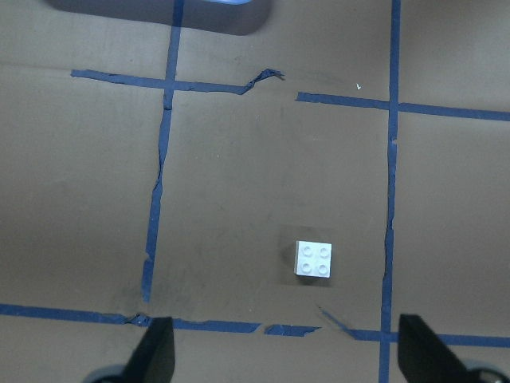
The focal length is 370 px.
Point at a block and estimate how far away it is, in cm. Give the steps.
Position in the image: (312, 262)
Edges: (295, 258), (330, 260)
Size in pixels = sqrt((330 - 295)**2 + (260 - 258)**2) = 35 px
Actual size ~ 3.4 cm
Depth = focal length * actual size / size in pixels = 370 * 3.4 / 35 = 35.9 cm
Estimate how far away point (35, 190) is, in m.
0.37
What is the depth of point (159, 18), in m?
0.40
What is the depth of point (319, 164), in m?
0.39
